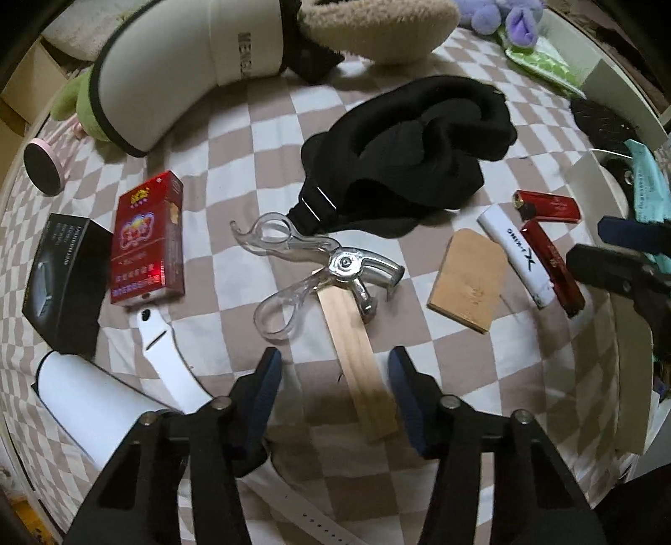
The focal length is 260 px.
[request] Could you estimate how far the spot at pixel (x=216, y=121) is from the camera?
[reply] Depth: 180 mm.
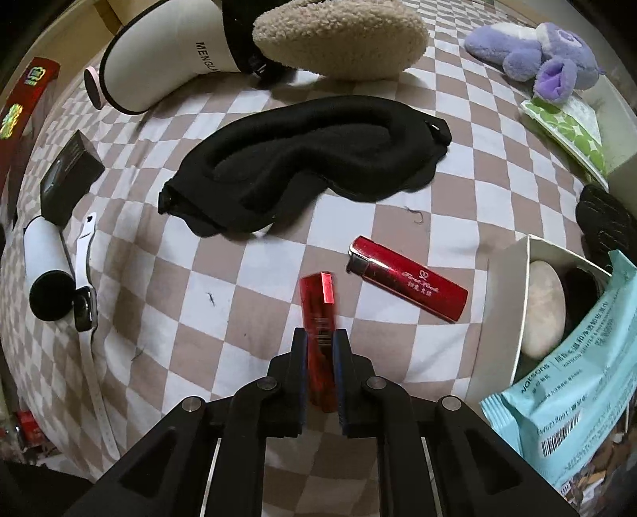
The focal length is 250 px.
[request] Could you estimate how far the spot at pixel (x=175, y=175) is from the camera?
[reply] Depth: 148 mm.
